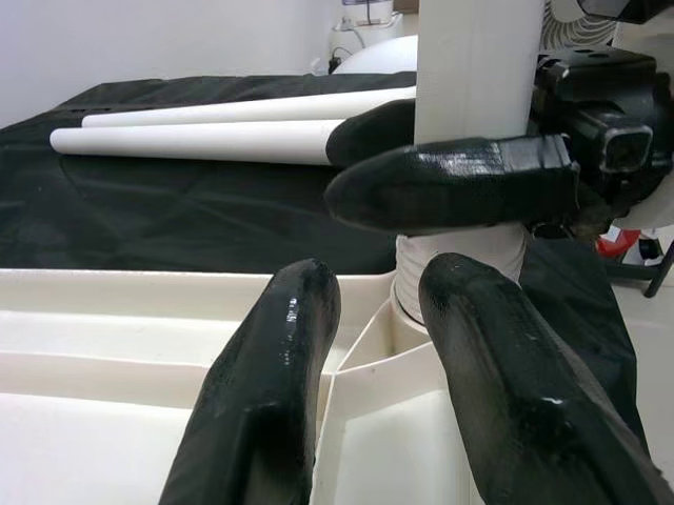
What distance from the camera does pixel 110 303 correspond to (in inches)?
8.79

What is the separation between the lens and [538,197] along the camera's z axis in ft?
0.383

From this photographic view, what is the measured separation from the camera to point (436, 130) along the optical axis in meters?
0.130

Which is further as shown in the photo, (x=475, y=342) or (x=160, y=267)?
(x=160, y=267)

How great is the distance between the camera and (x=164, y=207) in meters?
0.322

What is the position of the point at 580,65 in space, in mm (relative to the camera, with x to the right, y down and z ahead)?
(70, -54, 122)

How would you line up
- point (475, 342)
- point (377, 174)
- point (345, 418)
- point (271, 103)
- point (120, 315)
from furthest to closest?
point (271, 103) > point (120, 315) > point (345, 418) > point (377, 174) > point (475, 342)

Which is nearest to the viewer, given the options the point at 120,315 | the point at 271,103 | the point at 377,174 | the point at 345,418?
the point at 377,174

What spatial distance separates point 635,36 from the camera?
0.419 ft

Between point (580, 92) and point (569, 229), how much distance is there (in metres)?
0.040

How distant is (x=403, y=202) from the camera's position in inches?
4.65

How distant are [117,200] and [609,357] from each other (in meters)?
0.344

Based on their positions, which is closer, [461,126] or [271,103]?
[461,126]

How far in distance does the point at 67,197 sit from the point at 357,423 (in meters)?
0.322

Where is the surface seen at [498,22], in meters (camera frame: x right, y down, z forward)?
(0.041, -0.060, 0.109)

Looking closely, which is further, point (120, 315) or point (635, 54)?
point (120, 315)

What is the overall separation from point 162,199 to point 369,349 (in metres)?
0.231

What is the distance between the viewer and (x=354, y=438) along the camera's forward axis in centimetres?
15.6

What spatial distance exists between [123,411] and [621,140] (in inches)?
8.12

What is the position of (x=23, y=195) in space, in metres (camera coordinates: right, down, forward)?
(-0.273, -0.050, 0.366)

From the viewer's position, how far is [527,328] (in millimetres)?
65

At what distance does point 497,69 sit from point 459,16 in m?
0.017

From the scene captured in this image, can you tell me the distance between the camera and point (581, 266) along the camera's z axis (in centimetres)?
22.3
